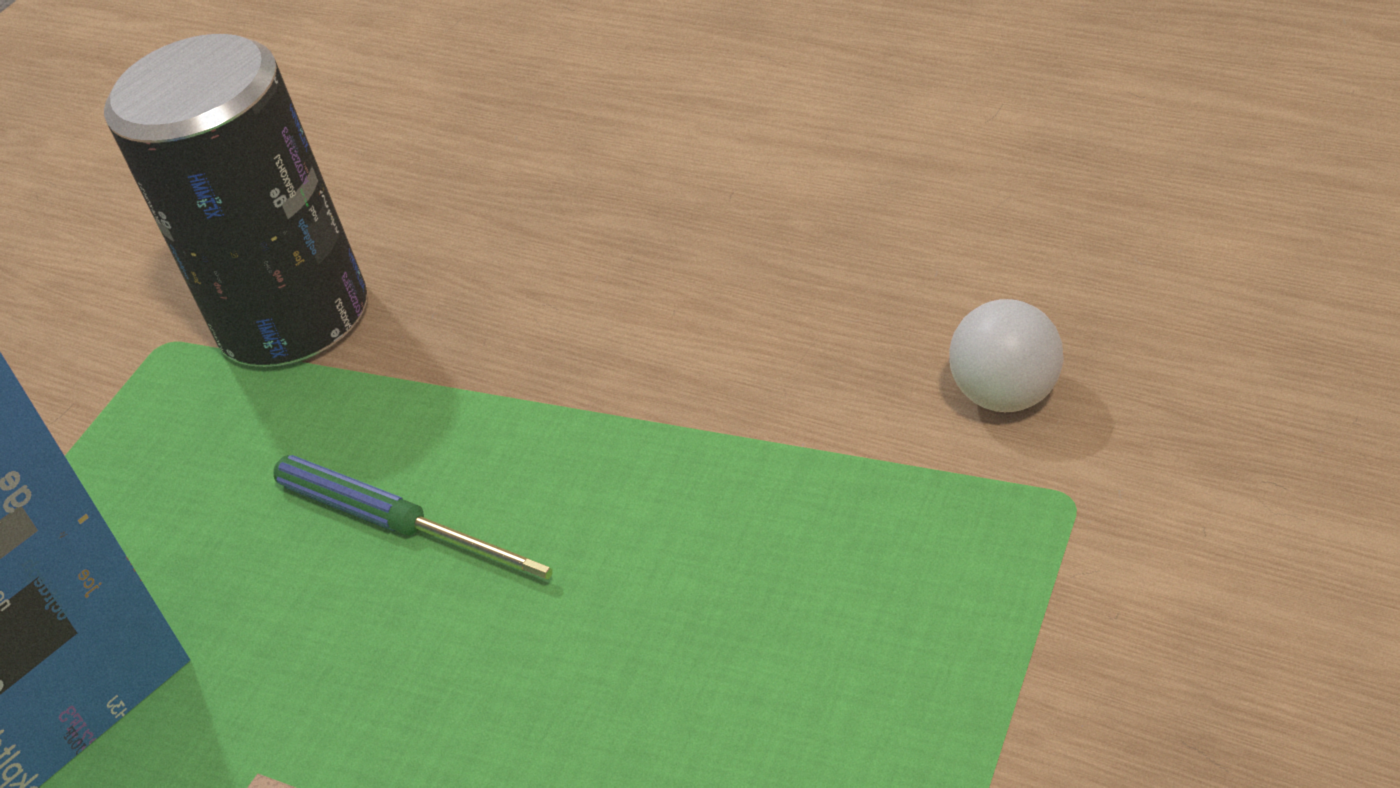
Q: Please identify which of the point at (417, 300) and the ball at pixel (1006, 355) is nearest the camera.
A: The ball at pixel (1006, 355).
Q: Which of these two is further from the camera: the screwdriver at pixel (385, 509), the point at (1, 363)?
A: The screwdriver at pixel (385, 509).
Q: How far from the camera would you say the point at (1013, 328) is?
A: 0.599 m.
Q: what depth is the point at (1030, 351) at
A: 0.598 m.
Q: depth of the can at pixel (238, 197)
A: 0.651 m.
